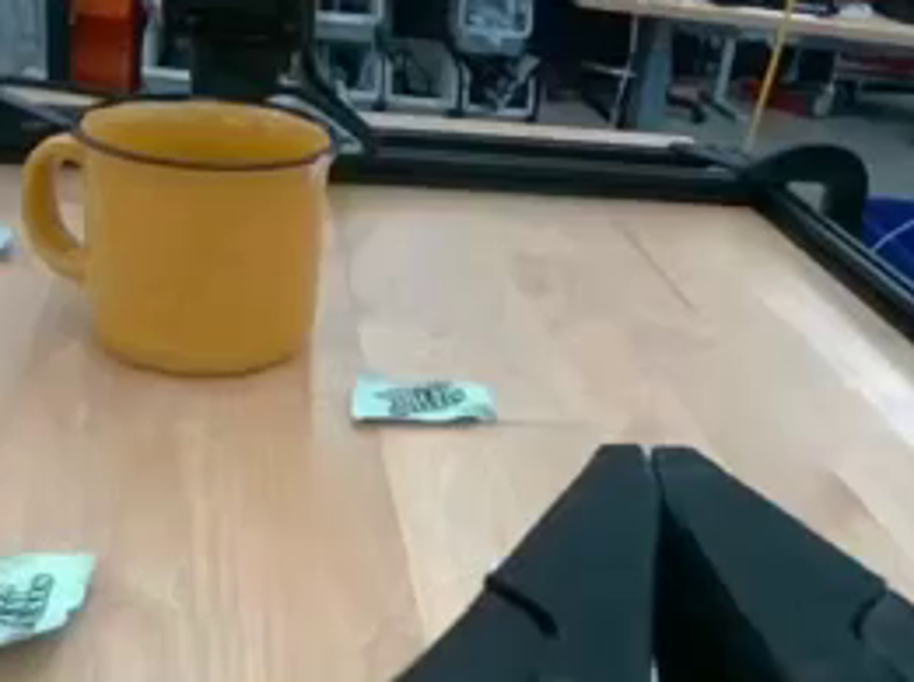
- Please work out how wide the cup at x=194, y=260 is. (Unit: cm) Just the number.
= 12.9
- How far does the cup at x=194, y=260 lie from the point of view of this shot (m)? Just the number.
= 0.459
